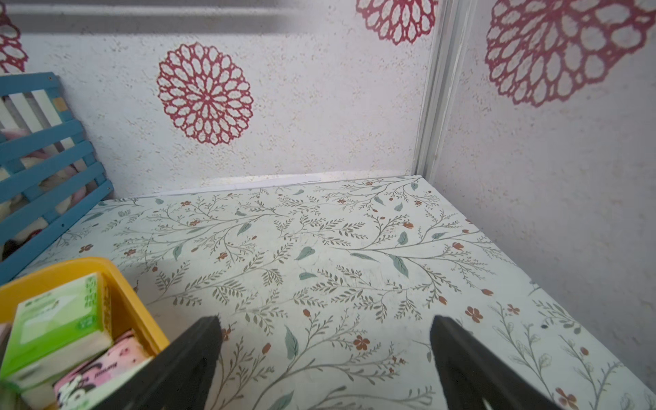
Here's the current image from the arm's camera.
How far are the tips of the gripper jaws from the pink packet seen at (126, 353)? Round it. 8 in
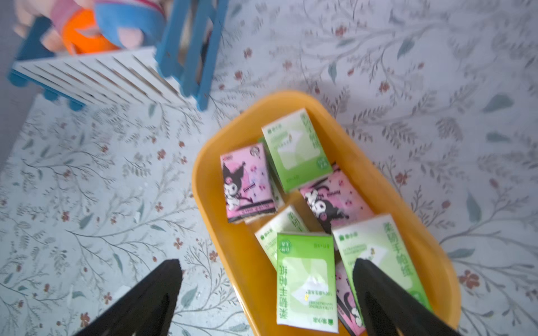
How far are the tips of the gripper jaws from the pink pack seen at (247, 187)? Round it. 4 in
